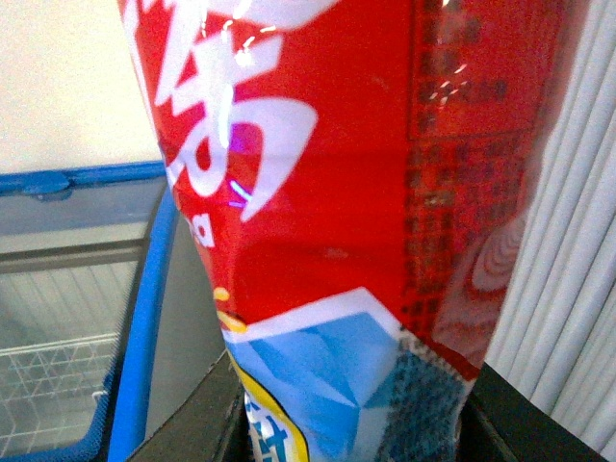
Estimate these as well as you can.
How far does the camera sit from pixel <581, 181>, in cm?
In camera coordinates, pixel <581, 181> has a depth of 42.1 cm.

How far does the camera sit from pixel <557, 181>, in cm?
In camera coordinates, pixel <557, 181> has a depth of 45.2 cm.

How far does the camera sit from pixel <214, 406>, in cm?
In camera coordinates, pixel <214, 406> has a depth of 6.6 cm.

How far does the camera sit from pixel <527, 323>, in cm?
In camera coordinates, pixel <527, 323> has a depth of 52.0 cm.

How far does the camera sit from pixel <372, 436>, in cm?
In camera coordinates, pixel <372, 436> has a depth of 6.0 cm.

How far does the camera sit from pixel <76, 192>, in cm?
In camera coordinates, pixel <76, 192> has a depth of 74.3 cm.

